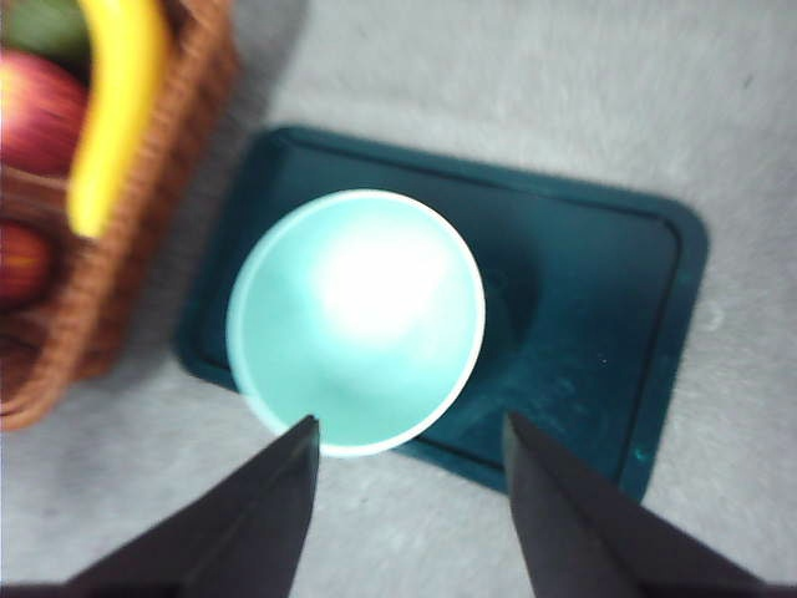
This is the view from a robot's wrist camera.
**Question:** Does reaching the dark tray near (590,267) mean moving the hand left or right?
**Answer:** right

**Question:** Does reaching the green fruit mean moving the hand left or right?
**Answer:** left

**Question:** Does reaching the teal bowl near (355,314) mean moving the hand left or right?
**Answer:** left

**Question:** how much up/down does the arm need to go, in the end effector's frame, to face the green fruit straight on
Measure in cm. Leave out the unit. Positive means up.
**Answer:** 10.2

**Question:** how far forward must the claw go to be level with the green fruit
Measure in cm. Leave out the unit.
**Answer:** 27.4

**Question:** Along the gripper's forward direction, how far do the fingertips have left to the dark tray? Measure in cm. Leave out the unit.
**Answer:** 16.7

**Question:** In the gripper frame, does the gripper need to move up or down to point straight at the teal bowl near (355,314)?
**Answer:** down

